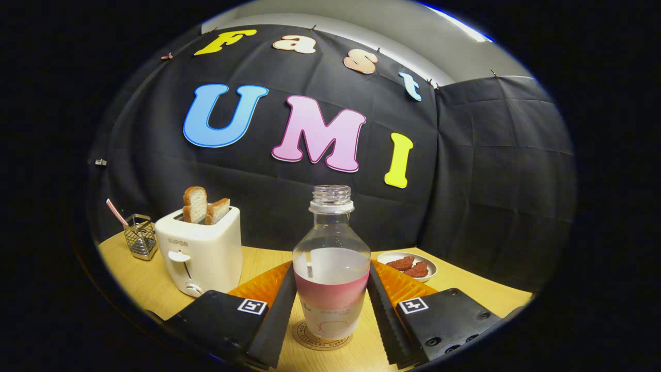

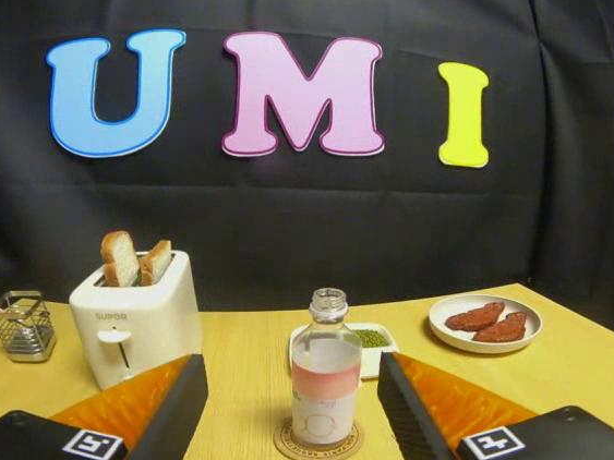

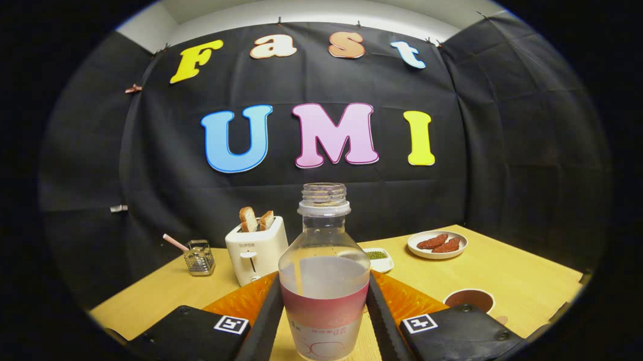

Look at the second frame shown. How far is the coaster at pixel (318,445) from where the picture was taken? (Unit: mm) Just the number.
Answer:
282
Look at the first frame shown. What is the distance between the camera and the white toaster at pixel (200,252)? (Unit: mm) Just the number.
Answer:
152
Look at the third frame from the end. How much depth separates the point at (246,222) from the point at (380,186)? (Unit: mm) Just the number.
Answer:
234
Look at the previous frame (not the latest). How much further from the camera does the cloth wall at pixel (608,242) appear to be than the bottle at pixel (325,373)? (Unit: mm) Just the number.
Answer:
487
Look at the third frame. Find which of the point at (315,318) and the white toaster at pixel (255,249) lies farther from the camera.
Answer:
white toaster at pixel (255,249)
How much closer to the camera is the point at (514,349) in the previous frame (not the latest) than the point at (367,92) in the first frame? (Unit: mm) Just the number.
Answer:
237
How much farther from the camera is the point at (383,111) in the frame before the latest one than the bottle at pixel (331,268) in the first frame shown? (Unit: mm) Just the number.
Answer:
625
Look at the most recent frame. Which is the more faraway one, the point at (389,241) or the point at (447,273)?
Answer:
point at (389,241)
